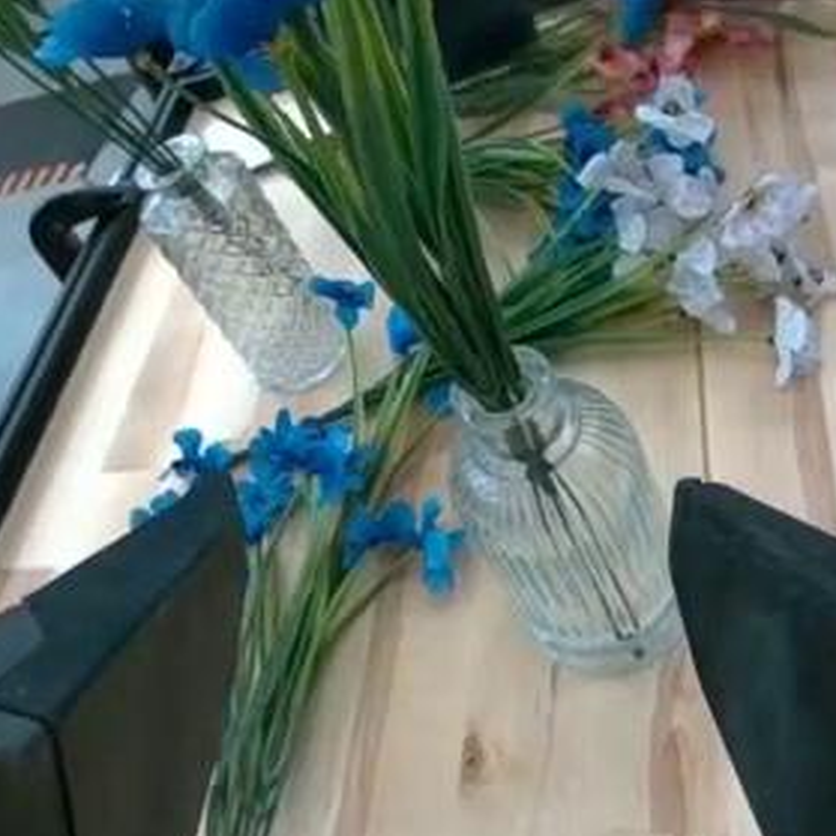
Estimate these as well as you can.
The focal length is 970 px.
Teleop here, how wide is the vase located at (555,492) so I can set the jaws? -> 2.2 inches.
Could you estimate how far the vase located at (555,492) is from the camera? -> 11.3 inches.
